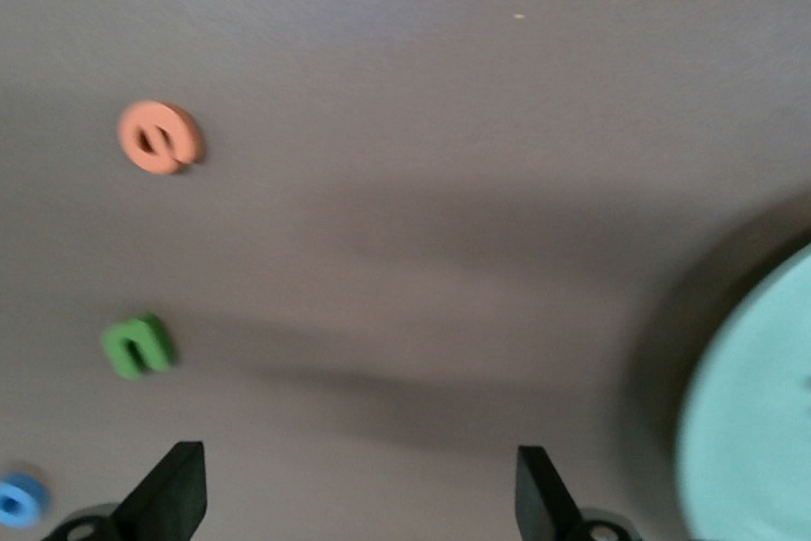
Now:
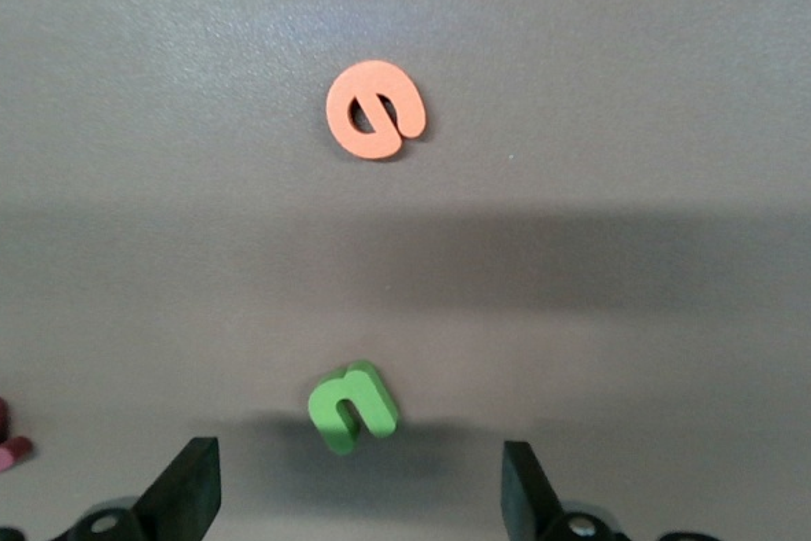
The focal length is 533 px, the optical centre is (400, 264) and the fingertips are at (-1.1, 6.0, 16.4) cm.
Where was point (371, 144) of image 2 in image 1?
[153, 162]
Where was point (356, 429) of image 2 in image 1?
[139, 362]
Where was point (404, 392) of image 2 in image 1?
[179, 340]
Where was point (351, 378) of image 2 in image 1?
[137, 326]
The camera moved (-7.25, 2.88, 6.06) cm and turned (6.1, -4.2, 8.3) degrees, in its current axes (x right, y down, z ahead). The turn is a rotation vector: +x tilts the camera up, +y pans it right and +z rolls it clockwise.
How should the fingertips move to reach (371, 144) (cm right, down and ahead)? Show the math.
Match in image 1: (153, 162)
Lens distortion: small
Corrected for the turn = (153, 162) rotated by (-6.1, 4.2, -8.3) degrees = (194, 254)
Parallax in x = 194 - 371 = -177 px
Pixels from centre = 194 - 400 = -206 px
Depth = (focal length * move right - pixels from centre * move ahead) / parallax = (533 * (-7.25) - (-206) * 6.06) / (-177) = (-3864.25 - (-1248.36)) / (-177) = -2615.89 / (-177) = 14.8 cm
Right of the camera = (x - centre x) * depth / focal length = (371 - 400) * 14.8 / 533 = -0.8 cm
Down from the camera = (y - centre y) * depth / focal length = (144 - 264) * 14.8 / 533 = -3.3 cm
From the fingertips = (right, down, depth) - fingertips = (-0.8, -3.3, 14.8) - (-1.1, 6.0, 16.4) = (0.3, -9.3, -1.6) cm
If I closed now, would that point be between the fingertips? no
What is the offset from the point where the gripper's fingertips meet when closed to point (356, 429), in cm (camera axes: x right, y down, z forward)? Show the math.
Match in image 1: (139, 362)
Lens distortion: small
Corrected for the turn = (139, 362) rotated by (-6.1, 4.2, -8.3) degrees = (200, 452)
Parallax in x = 200 - 356 = -156 px
Pixels from centre = 200 - 400 = -200 px
Depth = (focal length * move right - pixels from centre * move ahead) / parallax = (533 * (-7.25) - (-200) * 6.06) / (-156) = (-3864.25 - (-1212)) / (-156) = -2652.25 / (-156) = 17.0 cm
Right of the camera = (x - centre x) * depth / focal length = (356 - 400) * 17.0 / 533 = -1.4 cm
Down from the camera = (y - centre y) * depth / focal length = (429 - 264) * 17.0 / 533 = 5.3 cm
From the fingertips = (right, down, depth) - fingertips = (-1.4, 5.3, 17.0) - (-1.1, 6.0, 16.4) = (-0.3, -0.7, 0.6) cm
If I closed now, would that point be between the fingertips? maybe
